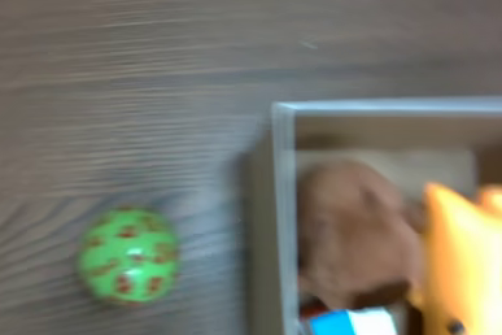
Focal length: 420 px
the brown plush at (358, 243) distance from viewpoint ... 22 cm
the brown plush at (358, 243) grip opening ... 6 cm
